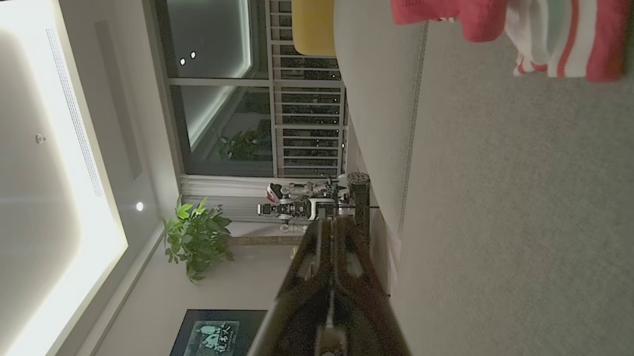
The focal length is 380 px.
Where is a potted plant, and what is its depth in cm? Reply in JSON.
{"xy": [196, 234], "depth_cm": 385.1}
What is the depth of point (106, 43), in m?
3.499
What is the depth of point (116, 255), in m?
3.391
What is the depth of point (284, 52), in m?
3.984
